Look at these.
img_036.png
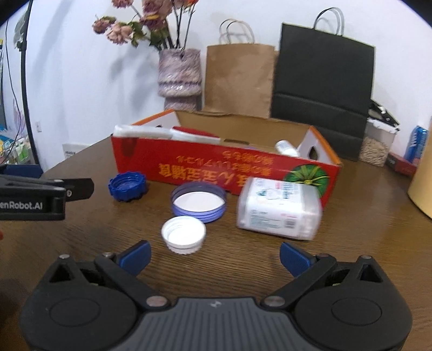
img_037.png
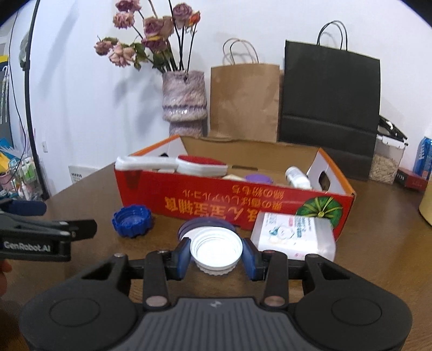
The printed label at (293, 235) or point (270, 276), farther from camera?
The printed label at (293, 235)
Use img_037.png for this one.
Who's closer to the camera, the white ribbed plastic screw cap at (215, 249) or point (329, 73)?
The white ribbed plastic screw cap at (215, 249)
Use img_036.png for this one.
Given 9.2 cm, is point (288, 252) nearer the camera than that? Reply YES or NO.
NO
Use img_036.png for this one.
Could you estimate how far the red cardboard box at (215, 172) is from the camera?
Approximately 25.7 cm
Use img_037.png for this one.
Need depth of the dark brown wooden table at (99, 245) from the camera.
Approximately 22.0 cm
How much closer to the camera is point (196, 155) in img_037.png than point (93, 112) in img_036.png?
30.1 cm
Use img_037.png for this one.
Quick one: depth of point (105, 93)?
Approximately 70.3 cm
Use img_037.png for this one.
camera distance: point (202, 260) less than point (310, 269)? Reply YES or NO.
NO
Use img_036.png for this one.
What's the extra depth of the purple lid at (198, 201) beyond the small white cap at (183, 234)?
Approximately 6.3 cm
